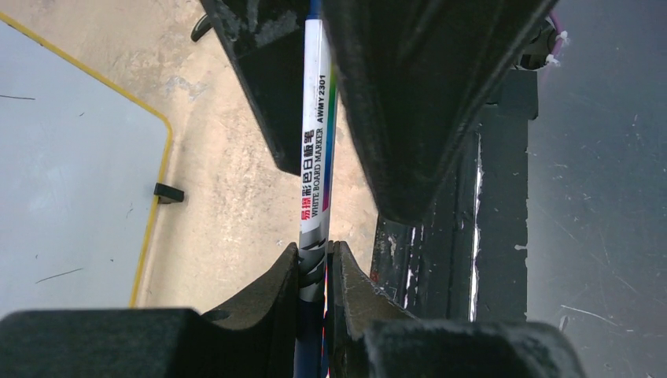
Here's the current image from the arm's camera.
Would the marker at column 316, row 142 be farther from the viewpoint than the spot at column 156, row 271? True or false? False.
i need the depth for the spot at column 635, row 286 About 308 mm.
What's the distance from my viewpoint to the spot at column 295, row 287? About 97 mm.
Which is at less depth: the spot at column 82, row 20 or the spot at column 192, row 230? The spot at column 192, row 230.
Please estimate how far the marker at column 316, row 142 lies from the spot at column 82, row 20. About 571 mm.
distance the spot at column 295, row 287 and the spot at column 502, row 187 About 310 mm.
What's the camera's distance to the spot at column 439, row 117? About 86 mm.
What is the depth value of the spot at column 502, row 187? About 347 mm.
